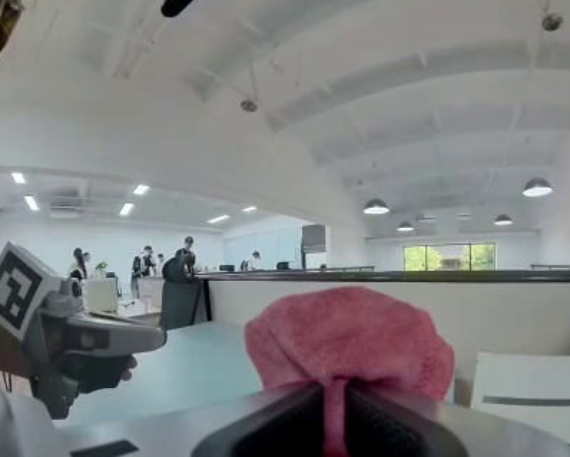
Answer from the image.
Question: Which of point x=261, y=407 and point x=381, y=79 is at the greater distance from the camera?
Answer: point x=381, y=79

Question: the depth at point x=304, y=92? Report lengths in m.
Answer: 3.31

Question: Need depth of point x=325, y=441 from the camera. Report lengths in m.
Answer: 0.08

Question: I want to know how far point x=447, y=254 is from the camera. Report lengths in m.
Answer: 4.62

